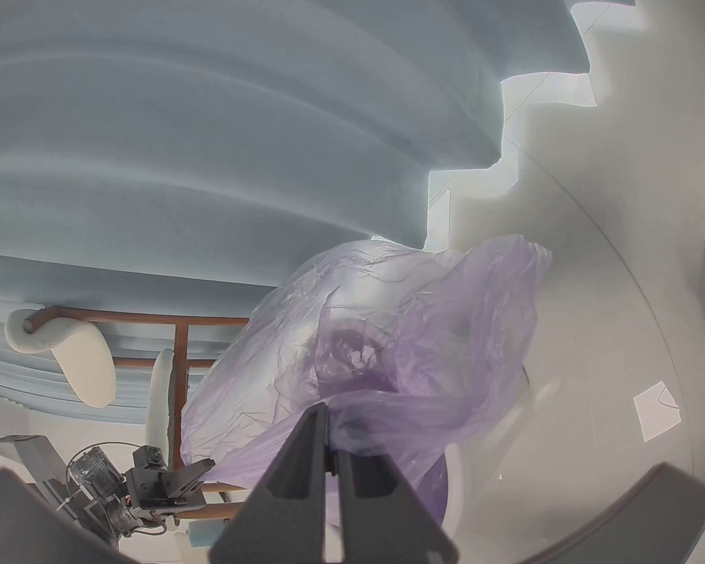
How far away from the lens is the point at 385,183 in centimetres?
32.8

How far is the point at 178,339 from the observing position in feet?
1.431

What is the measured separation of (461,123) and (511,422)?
0.381 meters

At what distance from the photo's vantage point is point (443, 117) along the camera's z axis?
21.8 cm

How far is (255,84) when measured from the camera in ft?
0.668

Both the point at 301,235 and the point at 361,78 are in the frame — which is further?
the point at 301,235

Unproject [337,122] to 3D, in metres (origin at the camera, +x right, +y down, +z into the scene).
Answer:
(-0.016, -0.202, 0.270)

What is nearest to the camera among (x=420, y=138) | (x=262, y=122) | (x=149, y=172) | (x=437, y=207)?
(x=149, y=172)

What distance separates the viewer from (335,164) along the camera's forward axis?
279mm

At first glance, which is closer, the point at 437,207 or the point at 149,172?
the point at 149,172

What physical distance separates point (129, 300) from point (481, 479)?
69.6cm

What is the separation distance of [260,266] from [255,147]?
0.226m

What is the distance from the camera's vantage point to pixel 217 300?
463 mm

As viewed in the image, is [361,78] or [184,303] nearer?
[361,78]

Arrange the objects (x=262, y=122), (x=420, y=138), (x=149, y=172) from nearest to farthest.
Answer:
(x=149, y=172), (x=262, y=122), (x=420, y=138)

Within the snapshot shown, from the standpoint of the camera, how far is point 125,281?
35.4cm

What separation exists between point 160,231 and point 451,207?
0.471m

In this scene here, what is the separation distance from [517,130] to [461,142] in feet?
0.468

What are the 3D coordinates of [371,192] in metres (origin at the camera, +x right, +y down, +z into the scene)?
(0.027, -0.122, 0.315)

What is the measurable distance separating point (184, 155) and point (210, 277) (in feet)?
0.768

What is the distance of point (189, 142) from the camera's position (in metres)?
0.181

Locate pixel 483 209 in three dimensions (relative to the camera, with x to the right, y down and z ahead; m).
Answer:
(0.205, -0.112, 0.342)

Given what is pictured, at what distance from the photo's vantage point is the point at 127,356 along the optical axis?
1.688 ft
